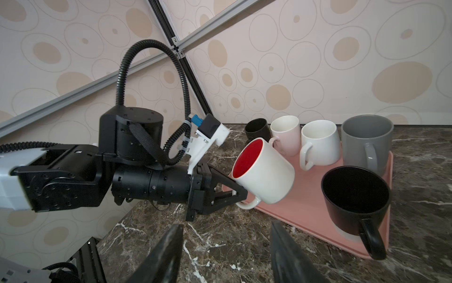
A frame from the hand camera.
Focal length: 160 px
Which way should the camera turn, left or right, for the handle located at x=369, y=234 to leave the frame before whatever is at the centre of the current view does?
=> left
Moving a pointer leftward across the image, is the white mug located at x=262, y=171 reached after the grey mug located at x=366, y=130?
=> yes
A lid slides in horizontally and hides the handle located at x=369, y=234 only after hiding the white mug located at x=262, y=171. From which side of the image does it enter: right or left?
=> left
If you pan a magnifier downward starting at the photo's top edge, which of the small matte black ceramic mug located at x=357, y=192 or the grey mug located at x=366, y=130 does it pass over first?
=> the grey mug
Pulled directly away from the camera, would the handle located at x=369, y=234 lead the way ahead of the grey mug located at x=366, y=130?
=> no
